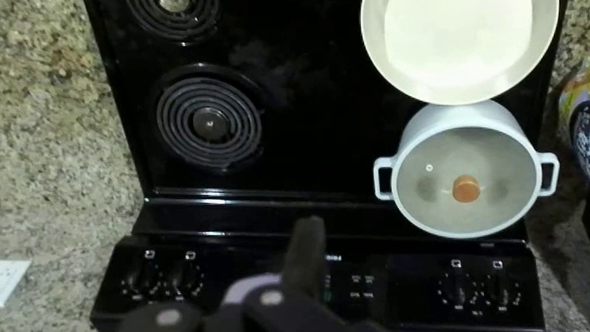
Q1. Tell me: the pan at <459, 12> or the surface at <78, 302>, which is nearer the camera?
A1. pan at <459, 12>

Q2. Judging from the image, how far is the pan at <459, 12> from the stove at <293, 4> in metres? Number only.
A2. 0.255

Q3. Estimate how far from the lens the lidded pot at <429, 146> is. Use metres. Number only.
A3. 0.941

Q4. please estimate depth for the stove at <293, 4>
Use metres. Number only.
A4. 0.918

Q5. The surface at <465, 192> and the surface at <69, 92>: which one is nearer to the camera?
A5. surface at <465, 192>

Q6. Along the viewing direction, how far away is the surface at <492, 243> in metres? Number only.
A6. 1.011

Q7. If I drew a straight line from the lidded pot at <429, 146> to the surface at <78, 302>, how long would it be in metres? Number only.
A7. 0.694

